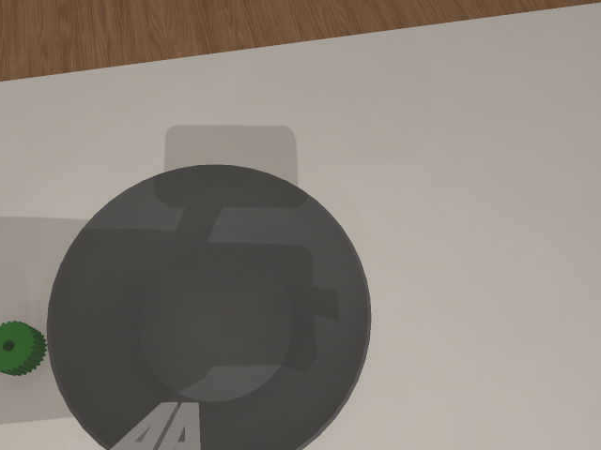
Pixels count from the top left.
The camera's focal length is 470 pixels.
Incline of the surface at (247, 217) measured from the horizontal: 49 degrees
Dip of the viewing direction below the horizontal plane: 65 degrees
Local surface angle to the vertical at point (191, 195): 38 degrees
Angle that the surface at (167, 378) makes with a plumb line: 89 degrees
